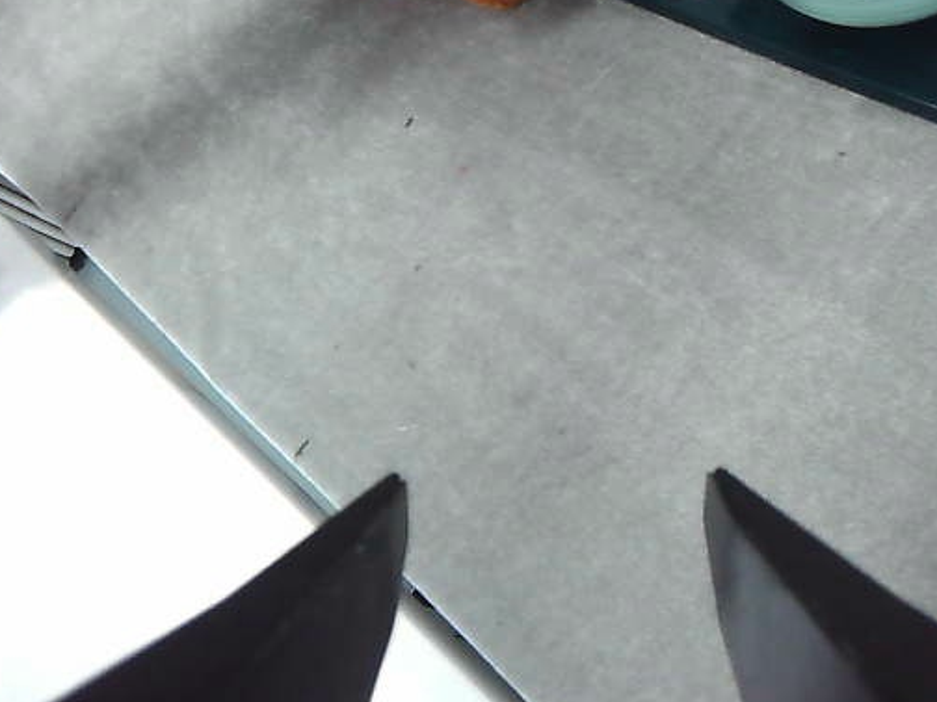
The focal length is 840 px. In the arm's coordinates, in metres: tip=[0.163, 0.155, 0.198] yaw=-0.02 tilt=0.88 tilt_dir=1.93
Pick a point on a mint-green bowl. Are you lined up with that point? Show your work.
Mint-green bowl: pixel (869, 4)
Going straight down, the gripper lands at: (773, 601)
Gap right in the picture ~ 0.058 m
Gap up in the picture ~ 0.186 m
Picture right, in the arm's axes = (cos(yaw), sin(yaw)) = (cos(-0.02), sin(-0.02)) = (1.000, -0.020)
Picture up, in the arm's axes = (-sin(yaw), cos(yaw)) = (0.020, 1.000)
Move = gap right * picture right + gap up * picture up = 0.058 * (1.000, -0.020) + 0.186 * (0.020, 1.000) = (0.062, 0.185) m
Target = tip + move = (0.163, 0.155) + (0.062, 0.185) = (0.225, 0.340) m
Length of the move = sqrt(0.062**2 + 0.185**2) = 0.195 m
Lined up (within 0.02 m)? 0.195 >= 0.02, so no
